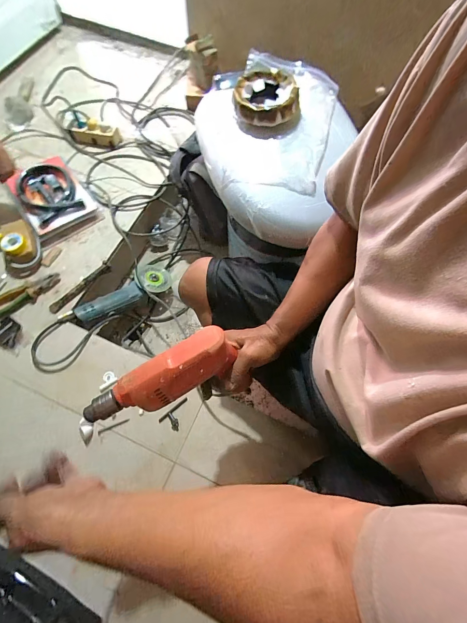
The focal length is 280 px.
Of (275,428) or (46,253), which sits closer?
(275,428)

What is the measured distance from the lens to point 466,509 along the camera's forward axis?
181 mm

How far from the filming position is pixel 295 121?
1.809 feet

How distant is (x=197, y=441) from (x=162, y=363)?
12.62 inches

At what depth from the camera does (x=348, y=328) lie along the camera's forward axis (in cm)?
35.6

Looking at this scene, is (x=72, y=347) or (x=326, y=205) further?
(x=72, y=347)

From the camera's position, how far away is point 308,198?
0.50 m

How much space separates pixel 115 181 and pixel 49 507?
86.1cm

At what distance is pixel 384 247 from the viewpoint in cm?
24.8

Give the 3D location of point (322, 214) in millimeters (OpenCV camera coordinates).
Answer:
(159, -172, 499)

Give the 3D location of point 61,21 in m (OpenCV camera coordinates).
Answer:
(-0.714, -1.201, 1.166)

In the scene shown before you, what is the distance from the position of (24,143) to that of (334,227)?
3.475 feet

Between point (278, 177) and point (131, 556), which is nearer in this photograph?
point (131, 556)

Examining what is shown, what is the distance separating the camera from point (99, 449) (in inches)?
23.85

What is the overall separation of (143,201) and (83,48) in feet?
2.74

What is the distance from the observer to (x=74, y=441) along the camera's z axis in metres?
0.60

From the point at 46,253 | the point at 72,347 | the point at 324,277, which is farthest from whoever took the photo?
the point at 46,253

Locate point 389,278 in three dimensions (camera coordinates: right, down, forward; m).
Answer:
(0.138, -0.030, 0.250)

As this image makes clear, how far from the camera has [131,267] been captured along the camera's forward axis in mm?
876

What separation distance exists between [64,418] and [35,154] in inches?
33.39

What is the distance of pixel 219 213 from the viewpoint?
2.736 ft

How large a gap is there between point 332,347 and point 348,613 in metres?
0.23

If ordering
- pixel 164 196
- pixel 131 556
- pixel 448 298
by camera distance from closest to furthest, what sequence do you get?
pixel 448 298 < pixel 131 556 < pixel 164 196
